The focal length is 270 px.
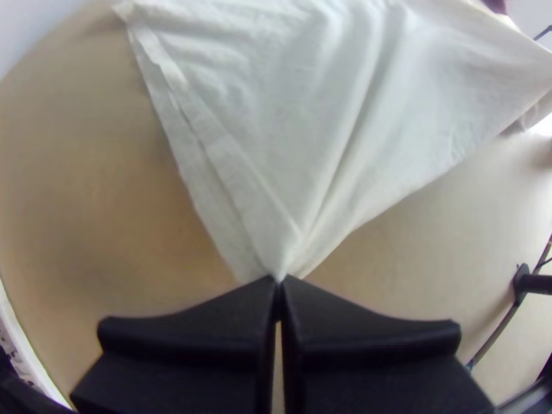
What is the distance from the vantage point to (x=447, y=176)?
0.845ft

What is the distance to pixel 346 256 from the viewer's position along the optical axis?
9.27 inches

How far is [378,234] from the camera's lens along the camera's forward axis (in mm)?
241

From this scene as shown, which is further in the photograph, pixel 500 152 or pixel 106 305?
pixel 500 152

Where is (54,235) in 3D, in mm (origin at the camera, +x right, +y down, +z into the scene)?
(-241, 30, 213)

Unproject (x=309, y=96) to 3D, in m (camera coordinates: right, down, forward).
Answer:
(0.033, -0.109, 0.242)

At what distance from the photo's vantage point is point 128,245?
0.220 m

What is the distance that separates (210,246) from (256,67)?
0.607 feet

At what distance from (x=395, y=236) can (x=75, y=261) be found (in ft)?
1.076

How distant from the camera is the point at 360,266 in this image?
9.27 inches

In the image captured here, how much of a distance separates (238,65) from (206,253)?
19.2cm

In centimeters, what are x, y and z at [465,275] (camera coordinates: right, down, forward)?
(22.3, 7.9, 24.4)

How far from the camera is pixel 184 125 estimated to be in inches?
9.32

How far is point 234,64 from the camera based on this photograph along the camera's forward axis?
0.813ft

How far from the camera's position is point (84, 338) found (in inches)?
7.92

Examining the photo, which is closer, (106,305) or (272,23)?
(106,305)

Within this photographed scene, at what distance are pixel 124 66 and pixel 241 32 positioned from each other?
0.472 feet

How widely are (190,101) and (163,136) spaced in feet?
0.143

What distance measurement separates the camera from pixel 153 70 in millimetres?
243

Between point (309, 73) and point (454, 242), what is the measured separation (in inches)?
9.60
